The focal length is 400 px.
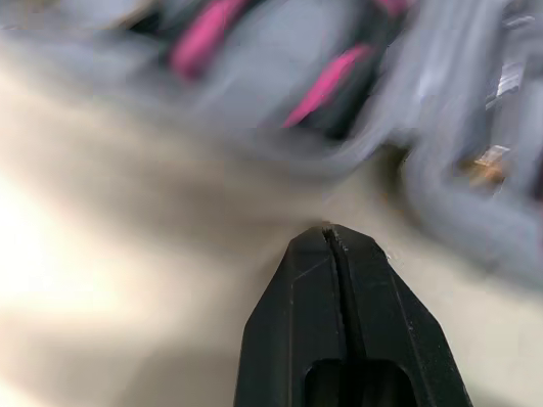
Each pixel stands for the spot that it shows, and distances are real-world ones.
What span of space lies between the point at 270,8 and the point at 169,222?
0.070 meters

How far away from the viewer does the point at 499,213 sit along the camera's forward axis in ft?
0.305

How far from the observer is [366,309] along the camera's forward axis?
0.063m

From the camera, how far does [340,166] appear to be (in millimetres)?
100

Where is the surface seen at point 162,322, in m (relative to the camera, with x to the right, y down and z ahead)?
(-0.025, 0.027, 0.093)

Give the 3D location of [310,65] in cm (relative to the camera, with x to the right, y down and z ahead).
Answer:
(1.1, -3.8, 11.0)

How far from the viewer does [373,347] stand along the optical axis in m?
0.057

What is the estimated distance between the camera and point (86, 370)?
0.291ft

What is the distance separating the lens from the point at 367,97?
0.107 metres

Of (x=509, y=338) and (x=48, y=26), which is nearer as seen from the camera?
(x=509, y=338)

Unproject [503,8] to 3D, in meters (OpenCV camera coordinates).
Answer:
(0.075, -0.063, 0.126)

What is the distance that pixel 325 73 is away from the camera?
4.29 inches

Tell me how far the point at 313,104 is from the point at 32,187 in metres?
0.075

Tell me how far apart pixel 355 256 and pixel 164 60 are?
0.074m

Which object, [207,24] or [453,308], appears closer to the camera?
[453,308]

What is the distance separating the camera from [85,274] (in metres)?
0.096

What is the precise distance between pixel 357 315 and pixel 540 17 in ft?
0.413

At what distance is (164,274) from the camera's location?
97mm

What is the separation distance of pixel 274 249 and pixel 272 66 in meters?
0.050

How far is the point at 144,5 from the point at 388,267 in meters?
0.100
